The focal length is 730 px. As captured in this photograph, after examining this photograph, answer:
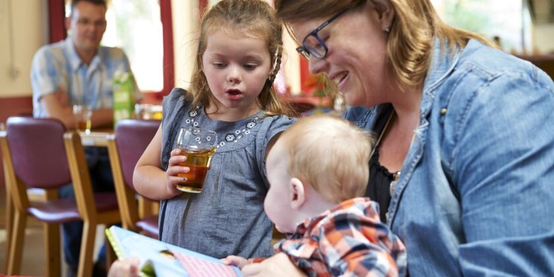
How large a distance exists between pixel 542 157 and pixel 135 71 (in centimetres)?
895

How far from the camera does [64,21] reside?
26.6ft

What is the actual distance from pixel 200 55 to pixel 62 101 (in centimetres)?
294

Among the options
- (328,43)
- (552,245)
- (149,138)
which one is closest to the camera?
(552,245)

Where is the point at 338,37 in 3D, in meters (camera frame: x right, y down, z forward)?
(0.12, -0.20, 1.45)

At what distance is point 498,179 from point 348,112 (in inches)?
26.7

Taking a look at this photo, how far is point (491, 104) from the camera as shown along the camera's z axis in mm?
1270

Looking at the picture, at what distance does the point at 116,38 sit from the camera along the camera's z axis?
9617mm

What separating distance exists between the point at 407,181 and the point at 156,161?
0.81 m

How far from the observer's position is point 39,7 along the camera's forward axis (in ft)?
26.5

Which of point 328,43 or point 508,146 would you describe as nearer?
point 508,146

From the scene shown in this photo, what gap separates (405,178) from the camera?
4.51 feet

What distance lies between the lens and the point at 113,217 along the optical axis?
13.0 ft

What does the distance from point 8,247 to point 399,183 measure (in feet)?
11.7

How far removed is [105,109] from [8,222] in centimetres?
92

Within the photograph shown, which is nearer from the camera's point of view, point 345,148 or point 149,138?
point 345,148

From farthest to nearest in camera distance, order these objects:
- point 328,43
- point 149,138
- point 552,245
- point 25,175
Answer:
point 25,175, point 149,138, point 328,43, point 552,245

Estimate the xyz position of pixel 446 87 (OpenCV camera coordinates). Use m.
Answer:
(0.32, -0.10, 1.36)

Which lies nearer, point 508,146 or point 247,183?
point 508,146

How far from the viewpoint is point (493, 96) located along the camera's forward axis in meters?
1.28

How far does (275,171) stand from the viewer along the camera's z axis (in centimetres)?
135

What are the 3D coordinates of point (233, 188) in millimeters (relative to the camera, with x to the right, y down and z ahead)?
(-109, 125, 1804)

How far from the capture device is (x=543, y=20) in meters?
11.0
